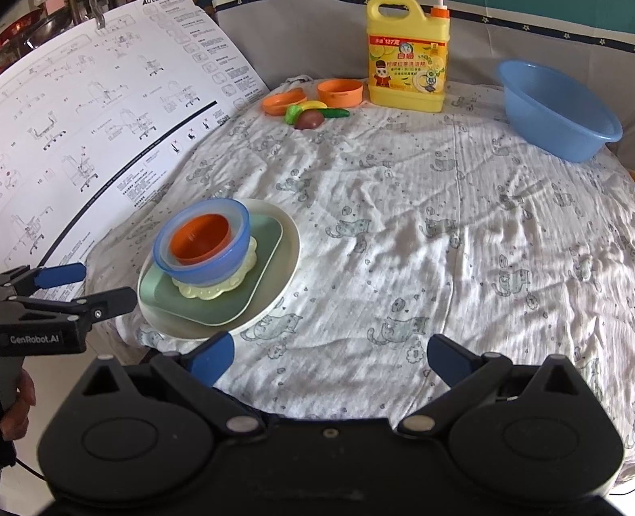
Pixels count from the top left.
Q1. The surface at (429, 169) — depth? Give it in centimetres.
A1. 38.6 centimetres

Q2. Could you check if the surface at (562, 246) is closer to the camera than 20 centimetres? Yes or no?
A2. no

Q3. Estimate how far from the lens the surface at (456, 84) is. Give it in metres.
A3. 0.523 metres

